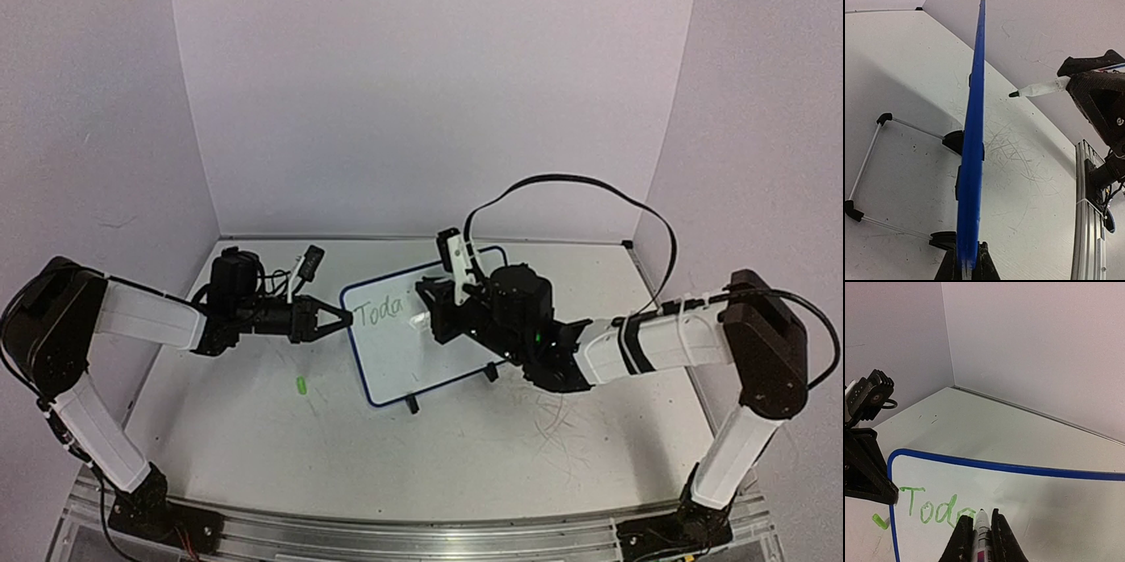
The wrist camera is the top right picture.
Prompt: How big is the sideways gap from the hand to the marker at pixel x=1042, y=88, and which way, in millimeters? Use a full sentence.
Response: The side-to-side move that centers the gripper on the marker at pixel x=1042, y=88 is 49 millimeters right.

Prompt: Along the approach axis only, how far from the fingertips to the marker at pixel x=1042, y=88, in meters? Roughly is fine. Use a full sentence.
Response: Moving straight along its axis, the tool tip reaches the level of the marker at pixel x=1042, y=88 after 0.09 meters.

